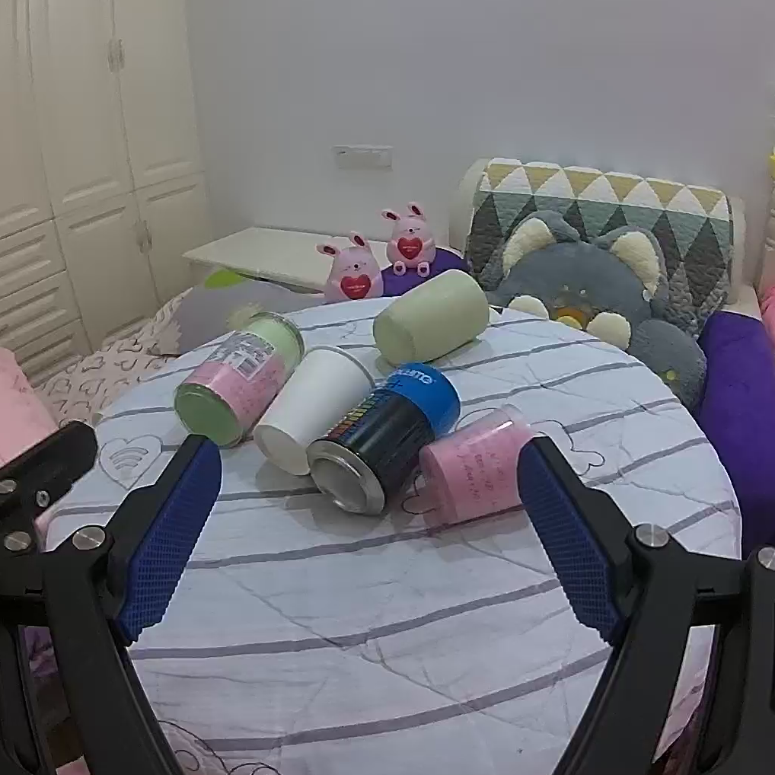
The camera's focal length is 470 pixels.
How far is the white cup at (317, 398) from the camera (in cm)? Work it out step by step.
True size ≈ 10.3 cm
Edge pixels: (270, 461), (351, 355)
Size in the image = √((351 - 270)² + (461 - 355)²) = 133 px
Depth = focal length × true size / size in the image = 470 × 10.3 / 133 = 36.4 cm
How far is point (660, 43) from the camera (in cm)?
83.7
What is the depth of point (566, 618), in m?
0.206
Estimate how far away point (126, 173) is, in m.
1.758
